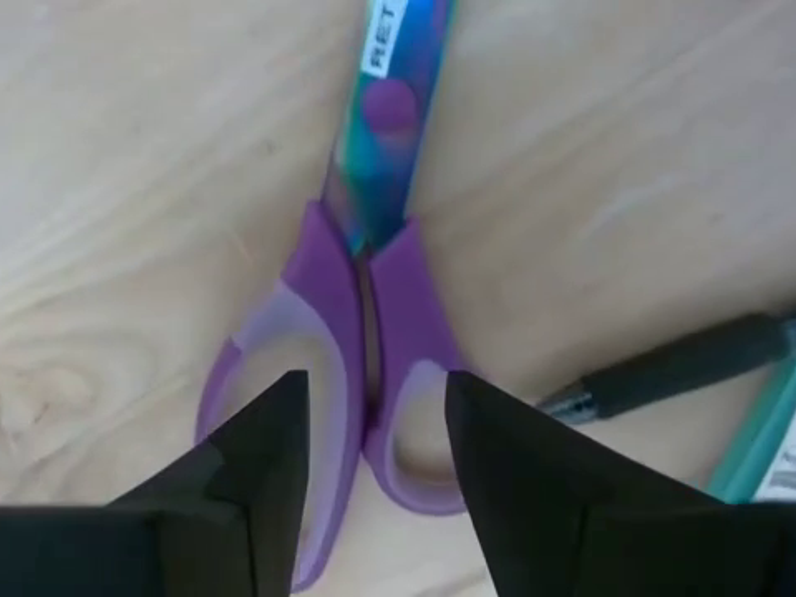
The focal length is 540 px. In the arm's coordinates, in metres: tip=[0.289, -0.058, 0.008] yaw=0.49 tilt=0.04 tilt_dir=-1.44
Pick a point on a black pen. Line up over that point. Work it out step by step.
Black pen: pixel (752, 340)
Going straight down, the gripper lands at: (378, 380)
Error right in the image ≈ 0.079 m
Error up in the image ≈ 0.009 m
Image right, in the arm's axes = (cos(yaw), sin(yaw)) = (cos(0.49), sin(0.49)) = (0.882, 0.471)
Image up, in the arm's axes = (-sin(yaw), cos(yaw)) = (-0.471, 0.882)
Move = error right × image right + error up × image up = 0.079 × (0.882, 0.471) + 0.009 × (-0.471, 0.882) = (0.065, 0.045) m
New position = tip + move = (0.289, -0.058) + (0.065, 0.045) = (0.354, -0.013) m
Distance to move = √(0.065² + 0.045²) = 0.079 m
Already lined up (within 0.02 m)? 0.079 ≥ 0.02, so no
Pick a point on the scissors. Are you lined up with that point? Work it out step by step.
Scissors: pixel (357, 231)
Going straight down, the gripper lands at: (378, 380)
Error right in the image ≈ -0.005 m
Error up in the image ≈ 0.032 m
Image right, in the arm's axes = (cos(yaw), sin(yaw)) = (cos(0.49), sin(0.49)) = (0.882, 0.471)
Image up, in the arm's axes = (-sin(yaw), cos(yaw)) = (-0.471, 0.882)
Move = error right × image right + error up × image up = -0.005 × (0.882, 0.471) + 0.032 × (-0.471, 0.882) = (-0.019, 0.026) m
New position = tip + move = (0.289, -0.058) + (-0.019, 0.026) = (0.270, -0.032) m
Distance to move = √((-0.019)² + 0.026²) = 0.032 m
Lined up (within 0.02 m)? 0.032 ≥ 0.02, so no
